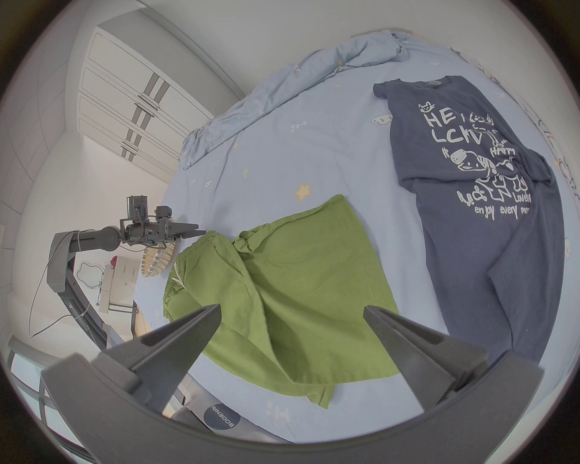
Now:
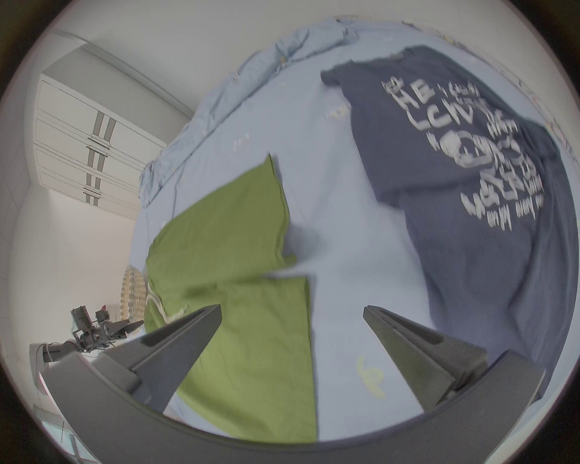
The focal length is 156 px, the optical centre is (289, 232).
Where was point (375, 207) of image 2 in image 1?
[396, 187]
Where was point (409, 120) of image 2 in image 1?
[432, 135]
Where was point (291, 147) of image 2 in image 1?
[341, 138]
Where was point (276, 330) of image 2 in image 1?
[309, 262]
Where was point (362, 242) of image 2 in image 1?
[383, 208]
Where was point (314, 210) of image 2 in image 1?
[353, 183]
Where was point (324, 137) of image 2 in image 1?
[368, 136]
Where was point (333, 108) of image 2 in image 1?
[378, 116]
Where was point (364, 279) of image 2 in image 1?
[381, 231]
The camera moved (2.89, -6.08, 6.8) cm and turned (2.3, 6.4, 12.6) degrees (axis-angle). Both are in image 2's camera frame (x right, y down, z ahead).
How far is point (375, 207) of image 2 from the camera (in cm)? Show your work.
In image 1: (396, 187)
Lens distortion: too large to triangulate
Depth by eye ≈ 14.6 cm
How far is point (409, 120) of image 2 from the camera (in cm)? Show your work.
In image 1: (432, 135)
Lens distortion: too large to triangulate
Depth by eye ≈ 13.9 cm
